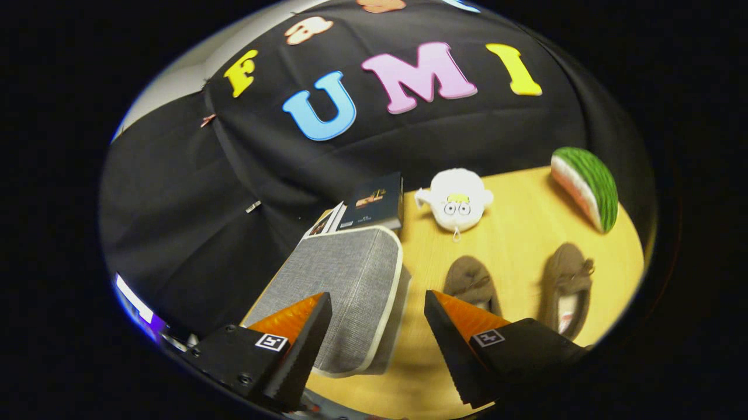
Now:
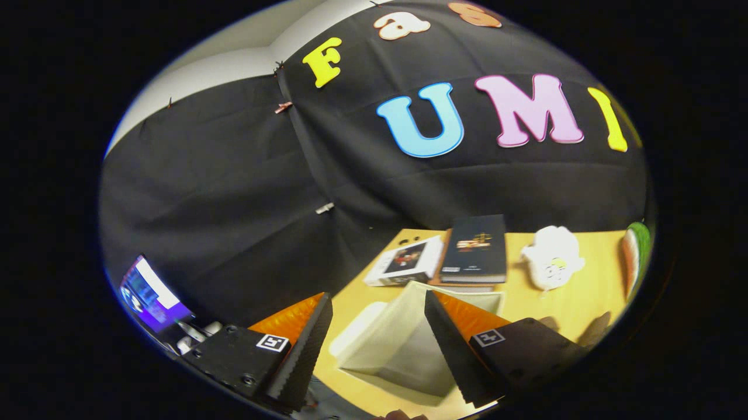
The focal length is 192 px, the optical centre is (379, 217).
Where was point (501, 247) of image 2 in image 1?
[394, 197]
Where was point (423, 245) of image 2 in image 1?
[331, 213]
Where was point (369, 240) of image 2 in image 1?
[300, 229]
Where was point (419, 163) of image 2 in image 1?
[325, 146]
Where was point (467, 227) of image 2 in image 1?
[365, 188]
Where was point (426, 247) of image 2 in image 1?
[332, 214]
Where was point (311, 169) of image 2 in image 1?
[236, 172]
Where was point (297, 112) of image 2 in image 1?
[220, 122]
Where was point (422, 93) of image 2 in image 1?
[317, 84]
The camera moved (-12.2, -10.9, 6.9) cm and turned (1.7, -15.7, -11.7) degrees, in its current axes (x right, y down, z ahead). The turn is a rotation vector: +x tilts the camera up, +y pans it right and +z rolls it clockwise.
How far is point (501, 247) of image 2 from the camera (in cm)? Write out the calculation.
Same point in image 1: (394, 197)
Lens distortion: too large to triangulate
Estimated depth ≈ 40.7 cm
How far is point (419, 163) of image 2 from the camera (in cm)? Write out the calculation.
Same point in image 1: (325, 146)
Lens distortion: too large to triangulate
Estimated depth ≈ 76.7 cm
